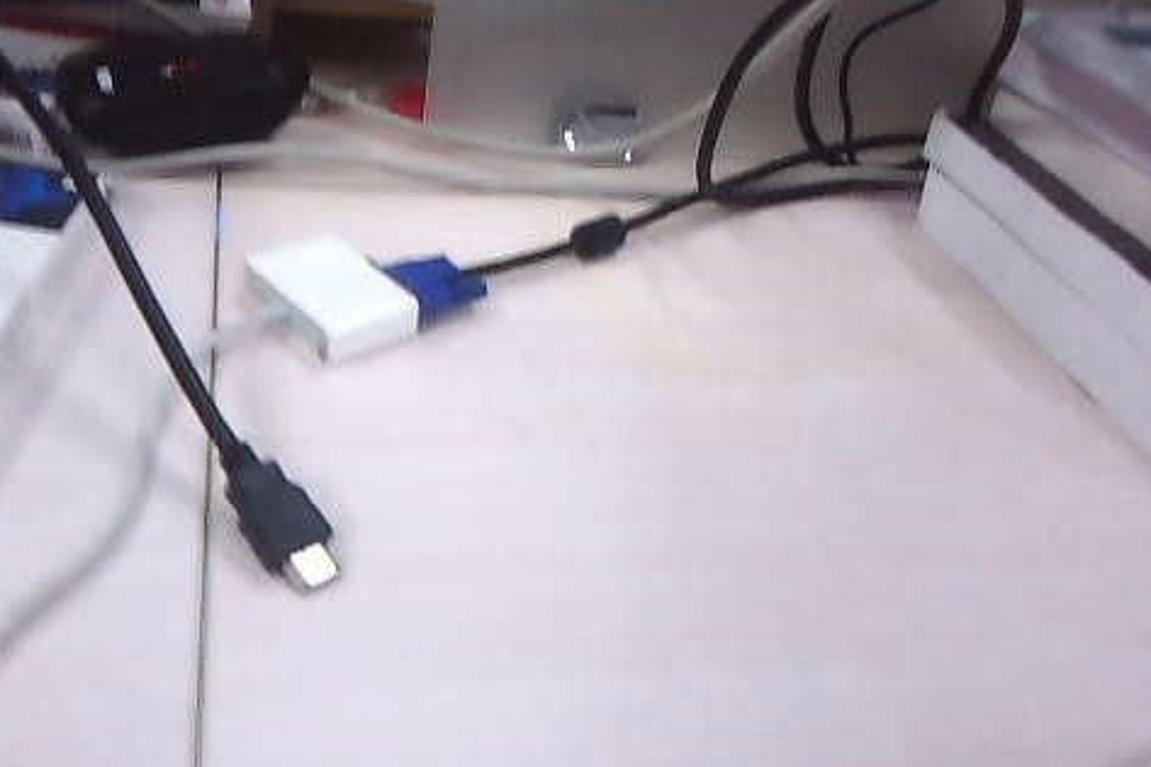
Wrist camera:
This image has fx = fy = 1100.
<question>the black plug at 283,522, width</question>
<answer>0.020m.</answer>
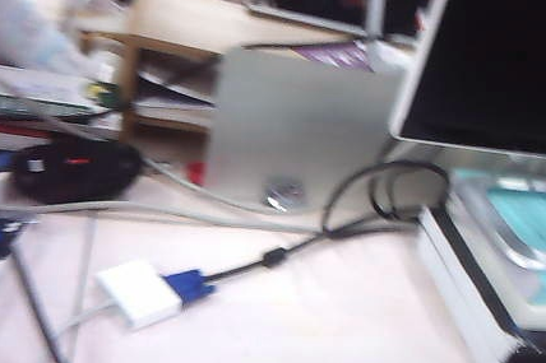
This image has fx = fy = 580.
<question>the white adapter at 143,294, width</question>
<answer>0.040m.</answer>
